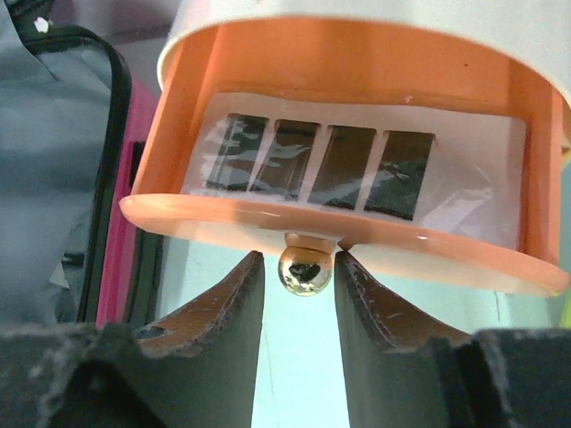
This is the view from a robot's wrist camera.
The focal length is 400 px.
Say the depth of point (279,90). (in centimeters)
19.5 cm
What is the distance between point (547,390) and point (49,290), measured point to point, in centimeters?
48.1 cm
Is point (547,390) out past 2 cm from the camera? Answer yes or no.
yes
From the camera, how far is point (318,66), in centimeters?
18.8 cm
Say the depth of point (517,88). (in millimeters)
168 mm
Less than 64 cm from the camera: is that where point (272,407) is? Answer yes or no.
yes
